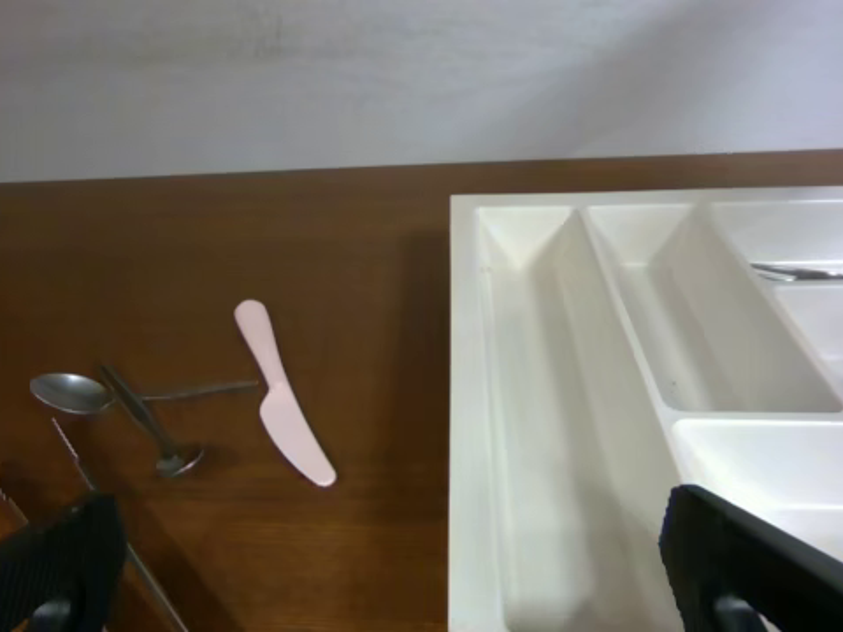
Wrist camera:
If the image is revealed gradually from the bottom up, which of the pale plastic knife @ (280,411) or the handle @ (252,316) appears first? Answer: the pale plastic knife
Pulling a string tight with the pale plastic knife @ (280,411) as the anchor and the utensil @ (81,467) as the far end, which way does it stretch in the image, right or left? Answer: left
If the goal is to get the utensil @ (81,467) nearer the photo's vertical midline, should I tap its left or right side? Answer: left
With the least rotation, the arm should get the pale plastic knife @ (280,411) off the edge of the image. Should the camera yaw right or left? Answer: right
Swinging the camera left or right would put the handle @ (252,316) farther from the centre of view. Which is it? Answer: right
